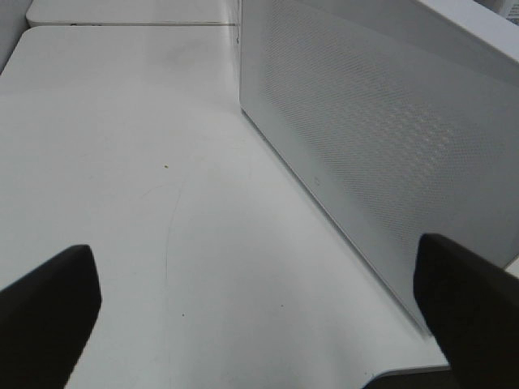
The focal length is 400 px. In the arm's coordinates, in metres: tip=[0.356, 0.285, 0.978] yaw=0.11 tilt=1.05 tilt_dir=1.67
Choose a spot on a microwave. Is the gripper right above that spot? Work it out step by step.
Microwave: pixel (390, 138)
Spot straight below the gripper: below the image
Error right in the image ≈ 0.107 m
Error up in the image ≈ 0.166 m
Image right, in the arm's axes = (cos(yaw), sin(yaw)) = (cos(0.11), sin(0.11)) = (0.994, 0.110)
Image up, in the arm's axes = (-sin(yaw), cos(yaw)) = (-0.110, 0.994)
Move = error right × image right + error up × image up = 0.107 × (0.994, 0.110) + 0.166 × (-0.110, 0.994) = (0.088, 0.177) m
New position = tip + move = (0.356, 0.285) + (0.088, 0.177) = (0.444, 0.462) m
Length of the move = √(0.088² + 0.177²) = 0.198 m
Lined up (within 0.02 m)? 0.198 ≥ 0.02, so no
